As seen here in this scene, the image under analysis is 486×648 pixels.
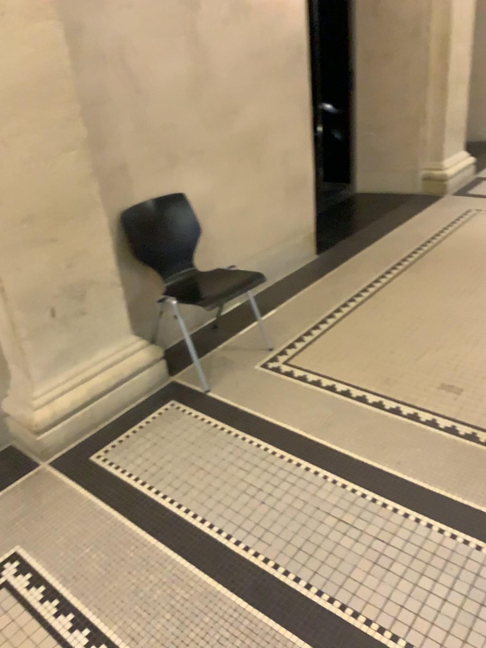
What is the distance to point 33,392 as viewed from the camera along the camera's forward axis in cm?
223

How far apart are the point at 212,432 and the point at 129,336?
0.64 m

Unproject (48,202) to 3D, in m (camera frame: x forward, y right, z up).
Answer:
(2.11, -0.76, 0.47)

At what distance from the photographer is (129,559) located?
1.79 meters

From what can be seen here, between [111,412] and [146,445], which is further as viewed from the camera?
[111,412]

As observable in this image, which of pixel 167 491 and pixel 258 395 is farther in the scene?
pixel 258 395

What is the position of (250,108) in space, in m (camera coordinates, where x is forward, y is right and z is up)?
(3.13, 0.04, 1.23)

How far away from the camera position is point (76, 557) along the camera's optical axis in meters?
1.82

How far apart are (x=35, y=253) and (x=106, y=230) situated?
0.36 meters

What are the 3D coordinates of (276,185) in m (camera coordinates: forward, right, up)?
(3.47, 0.20, 0.88)

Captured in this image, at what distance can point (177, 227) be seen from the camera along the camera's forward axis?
2.80 metres

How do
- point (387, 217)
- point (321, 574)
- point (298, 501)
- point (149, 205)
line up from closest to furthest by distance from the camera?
point (321, 574) → point (298, 501) → point (149, 205) → point (387, 217)

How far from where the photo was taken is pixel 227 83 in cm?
295

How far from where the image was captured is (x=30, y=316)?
215cm

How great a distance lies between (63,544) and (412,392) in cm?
155

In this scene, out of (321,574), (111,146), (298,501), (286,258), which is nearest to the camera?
(321,574)

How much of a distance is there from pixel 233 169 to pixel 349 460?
5.98 ft

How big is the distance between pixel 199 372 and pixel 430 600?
151cm

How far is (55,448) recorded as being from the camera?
2.30 meters

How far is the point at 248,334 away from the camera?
306cm

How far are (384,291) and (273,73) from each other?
1.47 m

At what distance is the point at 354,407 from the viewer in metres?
2.38

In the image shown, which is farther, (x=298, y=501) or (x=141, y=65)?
(x=141, y=65)
